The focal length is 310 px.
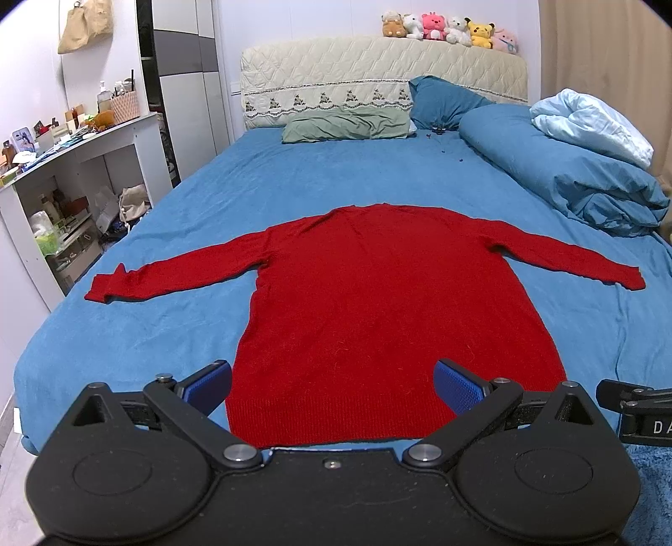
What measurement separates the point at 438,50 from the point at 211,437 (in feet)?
6.673

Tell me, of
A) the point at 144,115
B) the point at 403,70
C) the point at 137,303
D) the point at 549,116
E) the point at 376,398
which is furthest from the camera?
the point at 403,70

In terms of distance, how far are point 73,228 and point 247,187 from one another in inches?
31.81

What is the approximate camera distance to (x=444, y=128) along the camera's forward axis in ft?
4.739

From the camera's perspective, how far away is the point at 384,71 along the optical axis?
1.448 meters

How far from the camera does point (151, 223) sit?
0.727 metres

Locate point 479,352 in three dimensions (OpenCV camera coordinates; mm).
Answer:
(129, 54, 254)

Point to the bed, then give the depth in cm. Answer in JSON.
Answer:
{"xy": [294, 177], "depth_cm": 92.8}

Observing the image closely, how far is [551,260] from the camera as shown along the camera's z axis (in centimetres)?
37.9

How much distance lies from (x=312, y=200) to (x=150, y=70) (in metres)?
1.072

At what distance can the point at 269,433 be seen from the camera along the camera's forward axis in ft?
0.715

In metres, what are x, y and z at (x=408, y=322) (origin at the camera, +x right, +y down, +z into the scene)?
(0.071, 0.029, 0.294)

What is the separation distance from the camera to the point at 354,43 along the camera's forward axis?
137.6 centimetres

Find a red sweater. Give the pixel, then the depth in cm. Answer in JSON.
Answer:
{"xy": [377, 311], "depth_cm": 31.2}

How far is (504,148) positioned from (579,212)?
371mm

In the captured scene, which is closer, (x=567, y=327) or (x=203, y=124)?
(x=567, y=327)

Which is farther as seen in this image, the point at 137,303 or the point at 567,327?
the point at 137,303

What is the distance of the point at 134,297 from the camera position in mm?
401

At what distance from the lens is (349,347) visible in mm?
277
